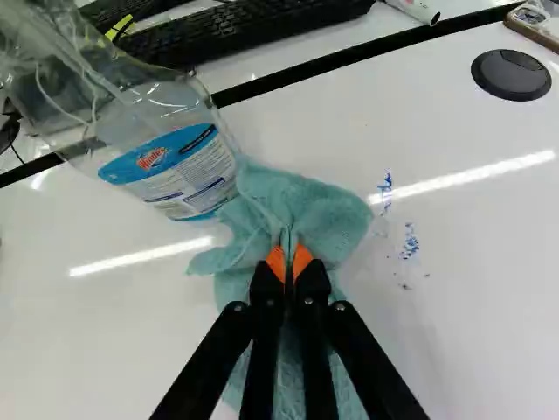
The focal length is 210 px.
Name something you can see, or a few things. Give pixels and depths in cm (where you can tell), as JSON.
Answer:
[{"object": "green towel", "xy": [327, 215], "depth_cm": 16.3}, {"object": "clear bottle", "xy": [179, 166]}, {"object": "white table", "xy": [490, 297], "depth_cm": 17.5}]

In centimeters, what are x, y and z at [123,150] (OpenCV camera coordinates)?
(-10.9, -4.5, 13.7)

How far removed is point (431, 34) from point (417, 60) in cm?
6.6

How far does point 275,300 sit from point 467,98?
319 millimetres

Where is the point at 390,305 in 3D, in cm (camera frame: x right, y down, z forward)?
(9.3, 7.9, 18.6)

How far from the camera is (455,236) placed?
7.74 inches

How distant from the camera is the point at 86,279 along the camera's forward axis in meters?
0.25

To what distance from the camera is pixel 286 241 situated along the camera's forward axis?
15.3 cm

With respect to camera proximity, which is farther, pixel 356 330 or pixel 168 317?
pixel 168 317

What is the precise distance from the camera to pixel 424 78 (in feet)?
0.87

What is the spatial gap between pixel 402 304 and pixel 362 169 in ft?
0.47

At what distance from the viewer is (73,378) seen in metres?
0.21

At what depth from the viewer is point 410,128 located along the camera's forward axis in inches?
9.62

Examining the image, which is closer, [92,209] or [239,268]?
[239,268]

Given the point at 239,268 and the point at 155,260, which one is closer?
the point at 239,268

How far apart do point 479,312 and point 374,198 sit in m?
0.13

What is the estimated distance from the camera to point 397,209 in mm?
214

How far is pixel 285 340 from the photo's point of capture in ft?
0.42
